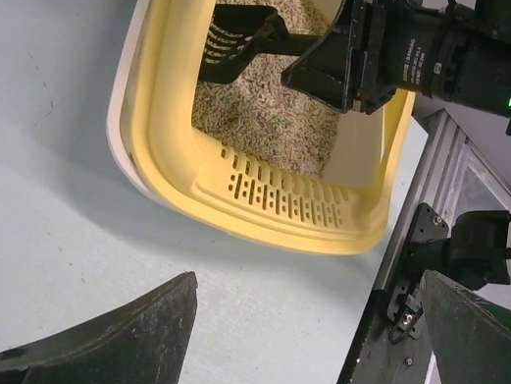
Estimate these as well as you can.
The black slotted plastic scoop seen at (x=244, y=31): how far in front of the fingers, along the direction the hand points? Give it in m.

0.302 m.

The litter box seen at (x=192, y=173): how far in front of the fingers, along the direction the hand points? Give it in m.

0.133 m.

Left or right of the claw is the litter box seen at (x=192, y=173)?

Left.

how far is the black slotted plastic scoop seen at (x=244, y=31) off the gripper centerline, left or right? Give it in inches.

Left 2.5 in.

